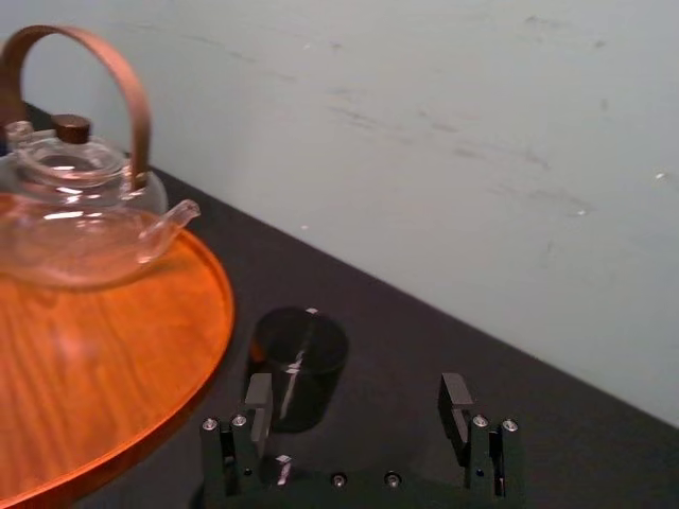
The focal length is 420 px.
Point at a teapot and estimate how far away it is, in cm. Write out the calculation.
Position in the image: (86, 222)
Edges: (99, 38), (99, 285)
Size in pixels = 285 - 38 = 247 px
Real size ≈ 18.3 cm
Distance = focal length × real size / size in pixels = 420 × 18.3 / 247 = 31.1 cm
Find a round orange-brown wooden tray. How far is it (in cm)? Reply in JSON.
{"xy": [104, 368], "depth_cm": 28.1}
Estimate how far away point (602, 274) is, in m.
0.402
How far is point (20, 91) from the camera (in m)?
0.330
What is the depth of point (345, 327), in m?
0.396
